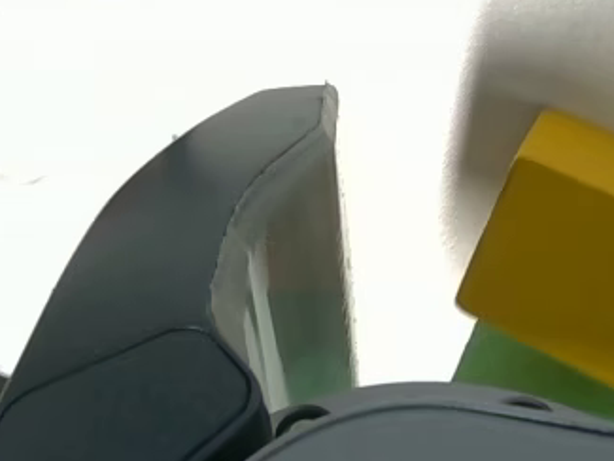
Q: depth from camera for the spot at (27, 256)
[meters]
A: ~0.283 meters.
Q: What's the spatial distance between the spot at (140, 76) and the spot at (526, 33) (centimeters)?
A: ~11.8 centimeters.
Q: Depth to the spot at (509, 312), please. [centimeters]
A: ~16.0 centimeters.
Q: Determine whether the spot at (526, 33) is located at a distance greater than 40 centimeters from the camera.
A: Nope.
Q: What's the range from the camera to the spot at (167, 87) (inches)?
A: ~8.8 inches.
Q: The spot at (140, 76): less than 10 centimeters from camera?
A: Nope.
